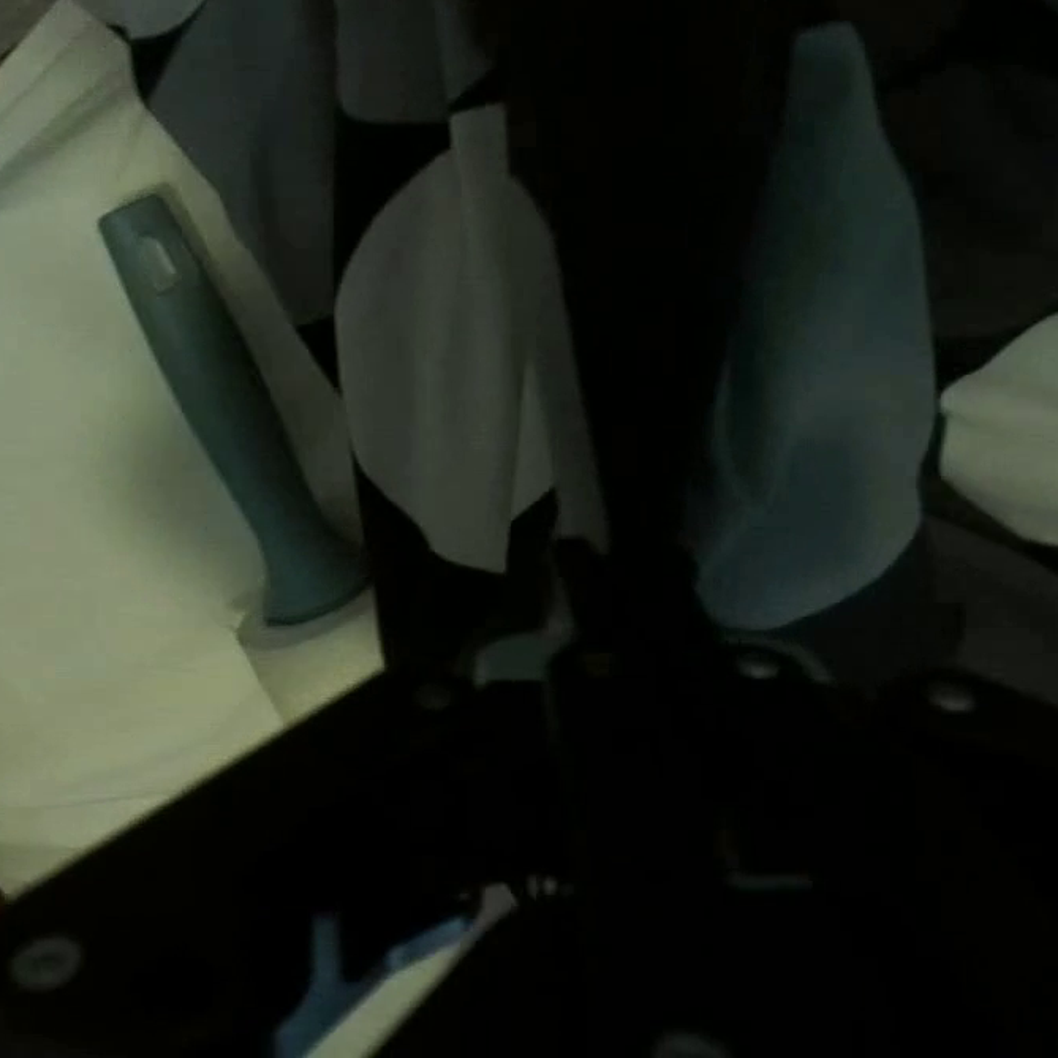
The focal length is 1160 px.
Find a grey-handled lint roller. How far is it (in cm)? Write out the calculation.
Position in the image: (226, 400)
Opposite edges: (143, 196), (323, 616)
Apparent span = √((323 − 143)² + (616 − 196)²) = 457 px
Actual span ≈ 13.8 cm
Distance from the camera = focal length × actual span ÷ apparent span = 1160 × 13.8 ÷ 457 = 35.0 cm
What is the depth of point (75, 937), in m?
0.087
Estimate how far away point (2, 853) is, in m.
0.486
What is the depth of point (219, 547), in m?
0.394
